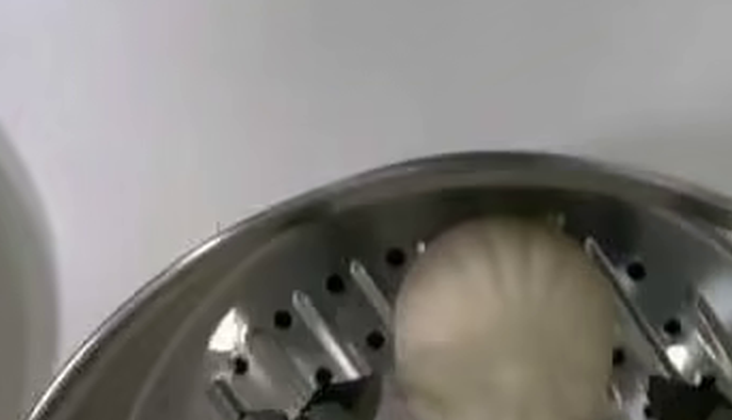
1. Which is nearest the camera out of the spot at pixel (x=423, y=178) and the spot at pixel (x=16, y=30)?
The spot at pixel (x=423, y=178) is in front.
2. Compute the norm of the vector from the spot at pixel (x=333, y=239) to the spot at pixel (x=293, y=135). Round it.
They're about 6 in apart.
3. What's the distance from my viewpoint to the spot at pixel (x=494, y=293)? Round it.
Roughly 9 in from the viewpoint.
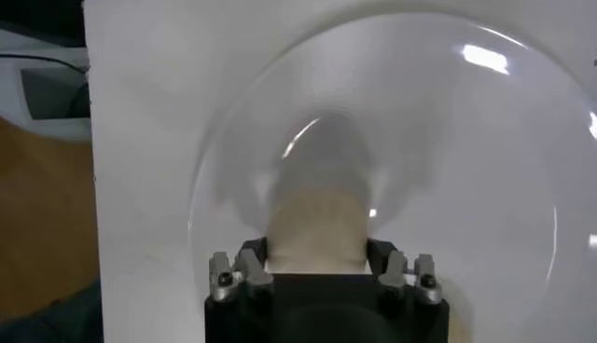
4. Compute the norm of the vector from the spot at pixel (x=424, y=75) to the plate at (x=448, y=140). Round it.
They're about 2 in apart.
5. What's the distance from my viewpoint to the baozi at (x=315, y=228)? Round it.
Roughly 9 in from the viewpoint.
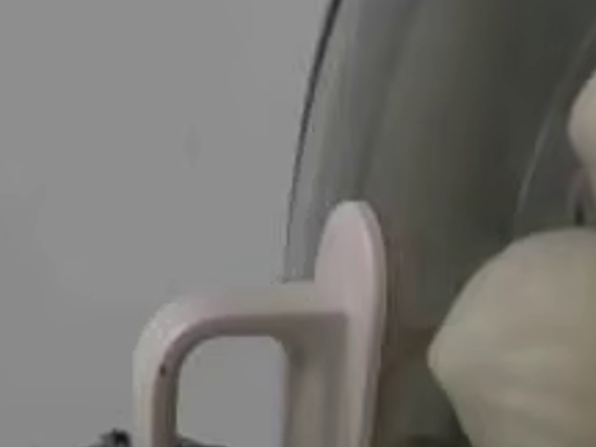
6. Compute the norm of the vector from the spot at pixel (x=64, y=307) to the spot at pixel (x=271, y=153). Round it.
They're about 6 in apart.
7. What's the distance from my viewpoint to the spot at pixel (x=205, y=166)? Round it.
Roughly 20 in from the viewpoint.
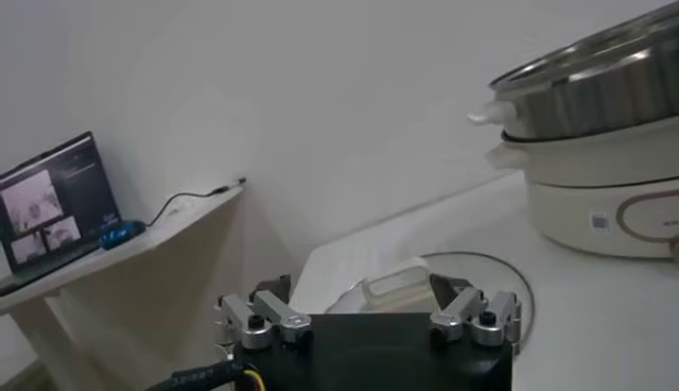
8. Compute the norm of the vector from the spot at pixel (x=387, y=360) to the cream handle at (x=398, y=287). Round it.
They're about 12 in apart.
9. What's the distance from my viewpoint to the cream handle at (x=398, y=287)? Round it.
Roughly 17 in from the viewpoint.
